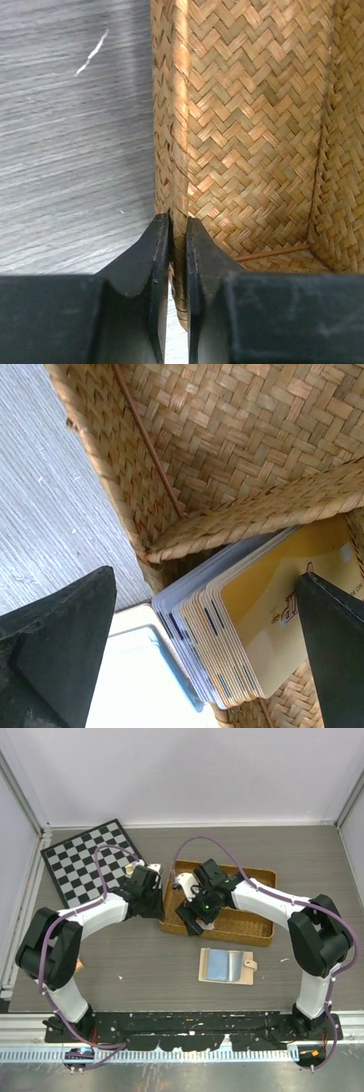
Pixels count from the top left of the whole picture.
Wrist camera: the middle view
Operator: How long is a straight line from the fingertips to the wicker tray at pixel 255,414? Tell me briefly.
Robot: Measured from the fingertips, the wicker tray at pixel 255,414 is 8.2 cm away.
